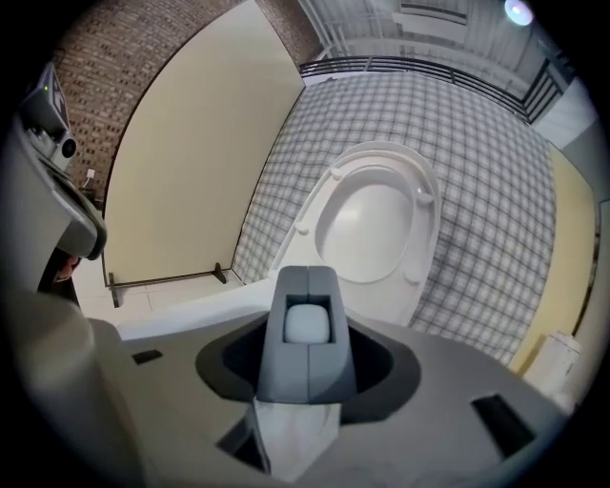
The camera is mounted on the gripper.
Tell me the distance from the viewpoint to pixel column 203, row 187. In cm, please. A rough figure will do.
71 centimeters.
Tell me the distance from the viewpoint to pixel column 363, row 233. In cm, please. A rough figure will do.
38 centimeters.
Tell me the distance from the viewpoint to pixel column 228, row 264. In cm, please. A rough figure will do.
107 centimeters.
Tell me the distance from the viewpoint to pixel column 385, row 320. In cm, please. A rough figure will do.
28 centimeters.
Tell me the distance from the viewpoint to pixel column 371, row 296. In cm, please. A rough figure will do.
30 centimeters.
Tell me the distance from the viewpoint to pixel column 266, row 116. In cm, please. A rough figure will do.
82 centimeters.
